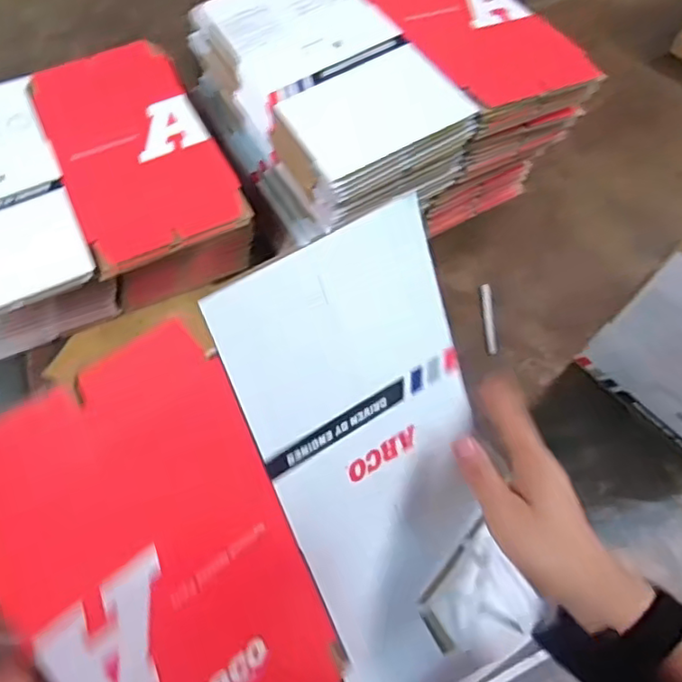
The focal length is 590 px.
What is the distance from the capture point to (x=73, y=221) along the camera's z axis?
0.568m

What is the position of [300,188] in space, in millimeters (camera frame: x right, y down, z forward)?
(-50, -178, 670)

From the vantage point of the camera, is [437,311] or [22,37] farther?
[22,37]

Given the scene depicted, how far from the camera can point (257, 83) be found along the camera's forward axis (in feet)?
2.125

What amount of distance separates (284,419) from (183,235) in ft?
0.902

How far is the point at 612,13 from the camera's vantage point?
1025 millimetres

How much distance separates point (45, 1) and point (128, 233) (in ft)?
6.573

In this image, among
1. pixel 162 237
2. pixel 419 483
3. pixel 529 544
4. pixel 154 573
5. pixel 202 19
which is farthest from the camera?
pixel 202 19

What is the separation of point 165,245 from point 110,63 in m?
0.296

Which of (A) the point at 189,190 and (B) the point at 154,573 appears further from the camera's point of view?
(A) the point at 189,190

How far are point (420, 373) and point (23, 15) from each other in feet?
7.595

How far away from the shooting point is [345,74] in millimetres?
628

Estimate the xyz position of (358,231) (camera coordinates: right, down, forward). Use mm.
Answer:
(9, -74, 394)

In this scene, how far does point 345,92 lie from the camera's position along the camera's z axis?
24.38 inches

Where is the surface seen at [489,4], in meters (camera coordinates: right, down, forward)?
(0.166, -0.397, 0.714)

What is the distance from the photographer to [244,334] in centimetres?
36.8

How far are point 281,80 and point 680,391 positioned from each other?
20.15 inches

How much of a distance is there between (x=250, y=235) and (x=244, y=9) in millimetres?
268

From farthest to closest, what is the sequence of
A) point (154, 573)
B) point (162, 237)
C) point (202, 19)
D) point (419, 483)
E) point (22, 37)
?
point (22, 37)
point (202, 19)
point (162, 237)
point (419, 483)
point (154, 573)

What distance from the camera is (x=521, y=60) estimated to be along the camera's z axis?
2.173 ft

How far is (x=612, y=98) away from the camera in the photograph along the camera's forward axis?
0.982m

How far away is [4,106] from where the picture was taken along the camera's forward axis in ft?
2.092
